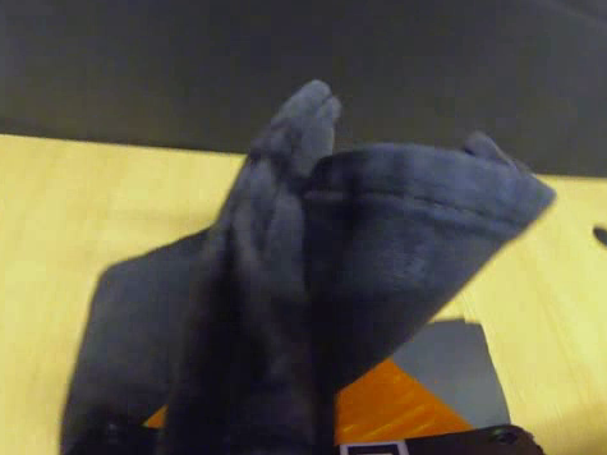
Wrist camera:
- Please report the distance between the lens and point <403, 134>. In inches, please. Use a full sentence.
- The z-distance from the camera to point <403, 134> is 17.0 in.
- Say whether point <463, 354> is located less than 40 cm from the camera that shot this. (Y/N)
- Y
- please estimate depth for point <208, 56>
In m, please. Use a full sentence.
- The camera is separated from point <208, 56> by 0.356 m.
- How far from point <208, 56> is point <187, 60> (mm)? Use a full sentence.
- The straight-line distance between point <187, 60> and point <208, 56> is 24 mm.
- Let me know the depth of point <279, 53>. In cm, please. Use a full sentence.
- Point <279, 53> is at a depth of 34.8 cm.
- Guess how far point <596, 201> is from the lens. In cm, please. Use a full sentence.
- The z-distance from the camera to point <596, 201> is 48.2 cm.
